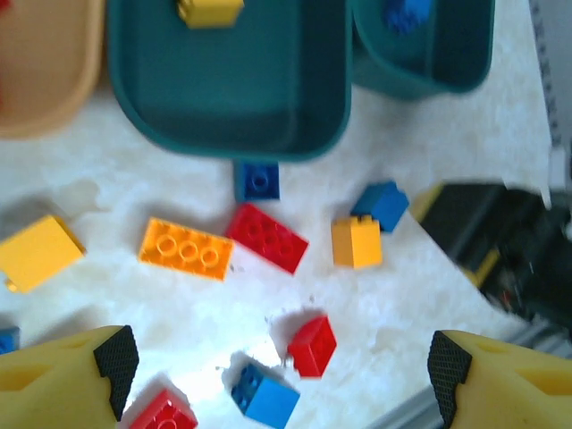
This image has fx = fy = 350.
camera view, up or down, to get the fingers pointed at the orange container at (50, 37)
It has to go up to point at the orange container at (50, 37).

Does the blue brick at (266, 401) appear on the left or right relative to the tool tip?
Left.

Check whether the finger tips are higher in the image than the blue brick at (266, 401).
Yes.

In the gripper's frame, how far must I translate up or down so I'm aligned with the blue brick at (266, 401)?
The TCP, moving up or down in the end effector's frame to center on the blue brick at (266, 401), needs to go 173 mm down.

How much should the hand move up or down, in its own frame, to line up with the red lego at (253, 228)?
The gripper's vertical error to the red lego at (253, 228), expressed in its own frame, is 58 mm down.

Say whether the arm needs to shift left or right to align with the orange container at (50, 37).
The answer is left.

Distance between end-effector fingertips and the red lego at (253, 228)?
Close to 189 mm.

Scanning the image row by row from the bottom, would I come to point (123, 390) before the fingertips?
Yes.

